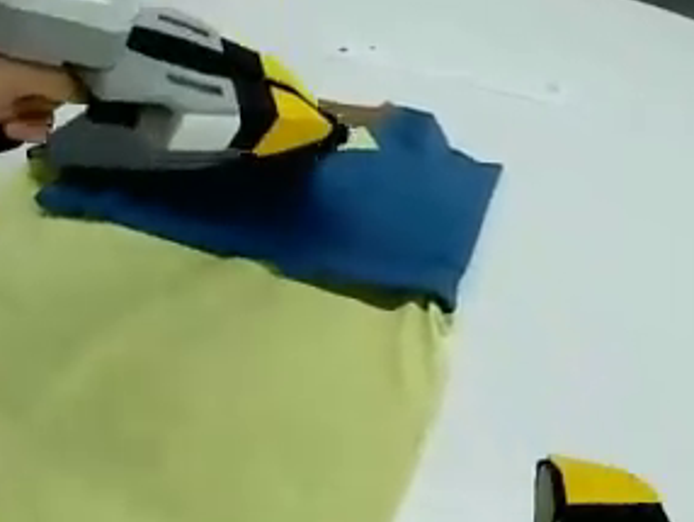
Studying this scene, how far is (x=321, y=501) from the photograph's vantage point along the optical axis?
0.197 meters

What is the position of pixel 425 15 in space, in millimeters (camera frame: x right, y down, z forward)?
(117, -317, 619)

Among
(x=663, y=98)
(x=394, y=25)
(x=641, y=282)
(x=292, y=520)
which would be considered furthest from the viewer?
(x=394, y=25)

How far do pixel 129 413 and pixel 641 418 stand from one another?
0.255 metres

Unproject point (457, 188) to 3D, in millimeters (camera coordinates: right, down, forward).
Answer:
(75, -47, 337)

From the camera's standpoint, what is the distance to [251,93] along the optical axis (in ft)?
0.751

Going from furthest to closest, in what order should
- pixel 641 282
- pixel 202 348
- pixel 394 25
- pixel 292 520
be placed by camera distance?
pixel 394 25 → pixel 641 282 → pixel 202 348 → pixel 292 520

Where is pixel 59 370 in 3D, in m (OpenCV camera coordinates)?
(-0.145, 0.059, 0.229)

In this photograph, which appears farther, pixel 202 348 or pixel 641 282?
pixel 641 282

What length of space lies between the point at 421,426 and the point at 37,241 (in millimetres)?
264

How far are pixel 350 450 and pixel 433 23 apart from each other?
0.550 metres

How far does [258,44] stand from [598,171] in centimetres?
37.9

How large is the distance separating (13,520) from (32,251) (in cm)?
18.3

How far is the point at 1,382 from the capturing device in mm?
219

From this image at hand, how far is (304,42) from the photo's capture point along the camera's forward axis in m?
0.536

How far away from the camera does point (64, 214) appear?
0.315 meters

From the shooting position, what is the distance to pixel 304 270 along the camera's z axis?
0.283 meters

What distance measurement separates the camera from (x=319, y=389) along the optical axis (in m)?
0.236

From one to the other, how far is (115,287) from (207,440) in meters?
0.114

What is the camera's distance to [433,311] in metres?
0.262

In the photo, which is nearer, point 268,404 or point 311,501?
point 311,501

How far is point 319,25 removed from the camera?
1.889 ft

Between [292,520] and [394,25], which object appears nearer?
[292,520]
